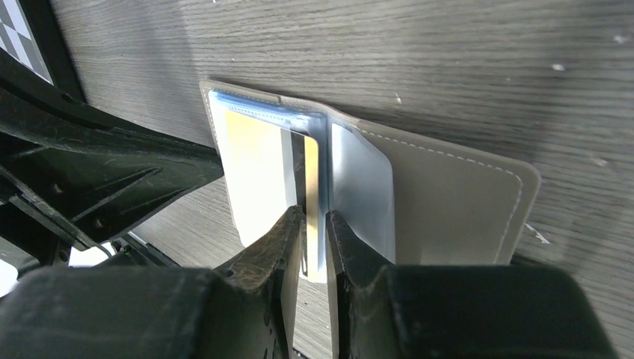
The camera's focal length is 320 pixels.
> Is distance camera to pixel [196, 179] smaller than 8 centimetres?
No.
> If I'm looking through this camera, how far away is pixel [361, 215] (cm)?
Estimated at 13.7 centimetres.
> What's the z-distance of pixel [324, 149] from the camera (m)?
Estimated at 0.136 metres.
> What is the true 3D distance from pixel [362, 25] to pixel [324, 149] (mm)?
They're about 50 millimetres apart.
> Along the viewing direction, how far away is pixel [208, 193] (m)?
I'd estimate 0.238 metres.
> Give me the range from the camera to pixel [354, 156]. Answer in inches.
5.1 inches or so.
